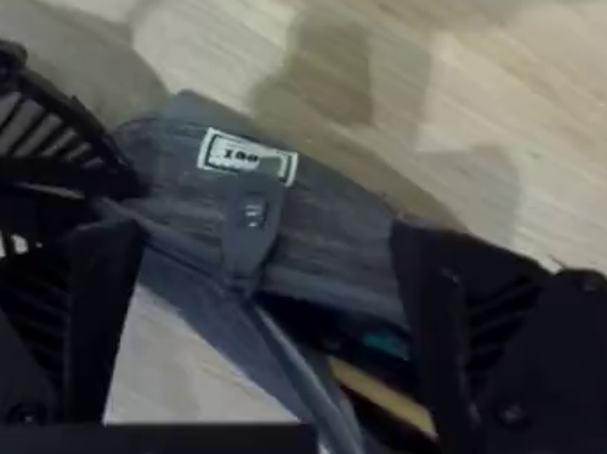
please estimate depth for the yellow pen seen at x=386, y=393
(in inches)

10.7

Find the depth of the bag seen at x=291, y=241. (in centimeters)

21.1

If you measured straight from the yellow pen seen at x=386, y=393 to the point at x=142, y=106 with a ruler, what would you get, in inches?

6.3

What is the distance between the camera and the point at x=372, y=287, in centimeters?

21.0

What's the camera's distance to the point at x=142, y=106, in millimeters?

279

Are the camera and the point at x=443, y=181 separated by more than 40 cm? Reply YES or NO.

NO

